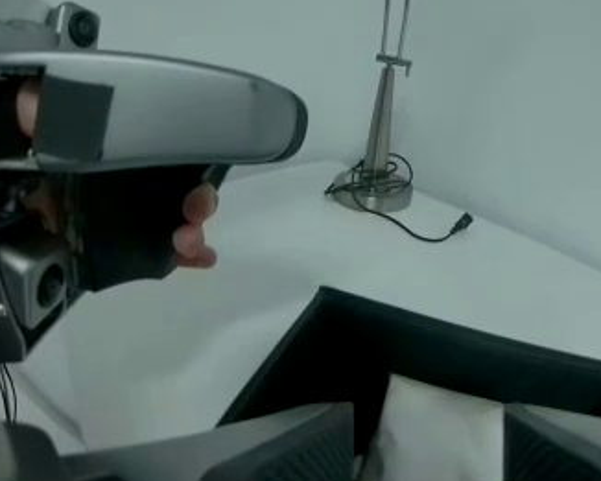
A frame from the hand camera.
the box wall @ (450, 341) to the spot at pixel (452, 175) dist (m): 0.479
the spot at pixel (190, 231) distance from lens (m): 0.128
depth difference (the spot at pixel (247, 46) farther than the spot at pixel (474, 76)) (m): 0.154
the box wall @ (450, 341) camera depth (m): 0.124
the spot at pixel (203, 306) observed depth (m): 0.309
the spot at pixel (474, 76) → the spot at pixel (321, 306) length (m): 0.508
